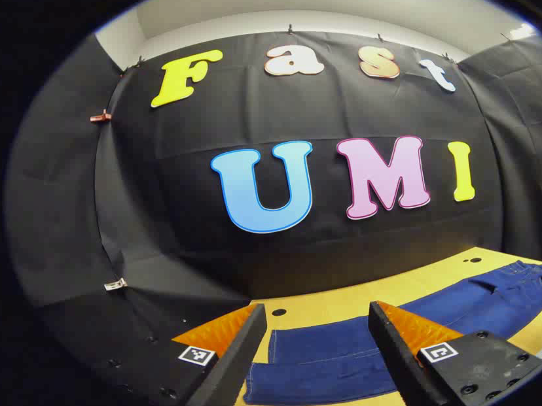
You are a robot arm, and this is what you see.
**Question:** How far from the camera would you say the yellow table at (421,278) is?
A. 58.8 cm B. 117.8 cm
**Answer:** A

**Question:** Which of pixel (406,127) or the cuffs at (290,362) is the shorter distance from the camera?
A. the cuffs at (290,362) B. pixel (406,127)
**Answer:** A

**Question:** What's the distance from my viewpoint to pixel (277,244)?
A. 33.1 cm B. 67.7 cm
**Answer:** B

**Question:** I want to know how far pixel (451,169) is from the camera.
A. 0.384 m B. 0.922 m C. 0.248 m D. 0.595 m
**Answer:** D

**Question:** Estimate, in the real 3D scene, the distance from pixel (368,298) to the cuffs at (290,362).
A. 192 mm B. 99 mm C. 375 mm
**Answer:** C

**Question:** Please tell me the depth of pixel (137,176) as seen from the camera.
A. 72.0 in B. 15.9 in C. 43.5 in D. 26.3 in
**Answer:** D

